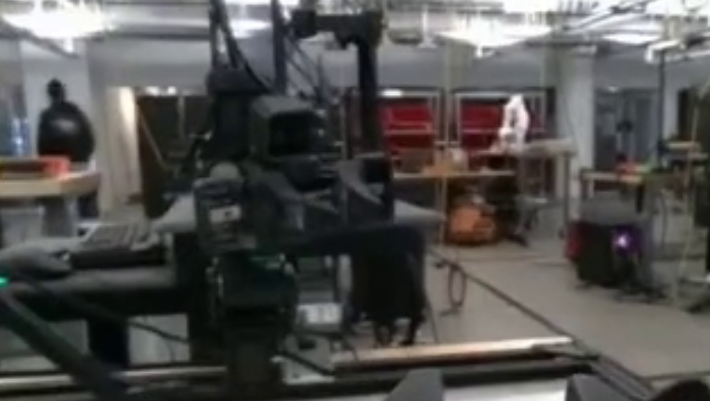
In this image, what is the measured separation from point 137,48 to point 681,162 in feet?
13.21

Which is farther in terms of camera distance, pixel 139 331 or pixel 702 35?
pixel 702 35

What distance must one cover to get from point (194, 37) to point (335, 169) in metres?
4.87

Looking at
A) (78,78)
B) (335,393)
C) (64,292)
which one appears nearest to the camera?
(335,393)

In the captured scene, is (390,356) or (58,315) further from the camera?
(58,315)

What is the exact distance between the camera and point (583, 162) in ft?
18.81

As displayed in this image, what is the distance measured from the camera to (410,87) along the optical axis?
575.5 centimetres

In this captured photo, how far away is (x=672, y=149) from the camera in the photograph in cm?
540.2

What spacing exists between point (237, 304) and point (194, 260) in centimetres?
43.4

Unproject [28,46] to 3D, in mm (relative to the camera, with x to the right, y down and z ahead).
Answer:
(-2120, -987, 5205)

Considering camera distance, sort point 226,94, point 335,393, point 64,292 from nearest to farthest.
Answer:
point 226,94 < point 335,393 < point 64,292

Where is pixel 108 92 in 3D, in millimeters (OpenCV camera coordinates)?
(-1652, -714, 5298)

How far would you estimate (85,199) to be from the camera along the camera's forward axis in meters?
2.89

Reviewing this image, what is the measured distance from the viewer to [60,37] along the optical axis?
17.080 ft

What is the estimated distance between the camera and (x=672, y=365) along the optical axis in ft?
11.40

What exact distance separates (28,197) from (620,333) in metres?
3.09

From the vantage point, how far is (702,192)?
5.41m

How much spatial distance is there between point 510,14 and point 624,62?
98.8cm

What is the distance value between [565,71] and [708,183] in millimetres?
1395

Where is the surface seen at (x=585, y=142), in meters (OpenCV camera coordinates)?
(1.841, -0.459, 5.751)

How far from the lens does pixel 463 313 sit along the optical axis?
175.57 inches

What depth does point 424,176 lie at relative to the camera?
5771 mm

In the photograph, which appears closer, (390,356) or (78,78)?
(390,356)
